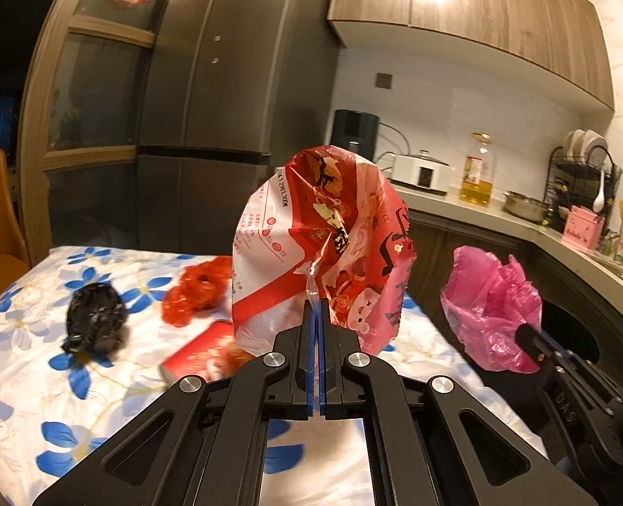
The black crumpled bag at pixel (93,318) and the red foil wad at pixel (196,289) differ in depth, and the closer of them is the black crumpled bag.
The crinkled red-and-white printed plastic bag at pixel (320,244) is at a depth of 0.152 meters.
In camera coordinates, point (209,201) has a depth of 0.931 meters.
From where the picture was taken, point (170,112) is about 0.876 meters away.
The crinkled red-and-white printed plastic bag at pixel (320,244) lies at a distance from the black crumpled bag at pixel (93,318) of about 0.242 meters.
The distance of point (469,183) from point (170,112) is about 1.339 meters.
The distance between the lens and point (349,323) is 0.139 meters.
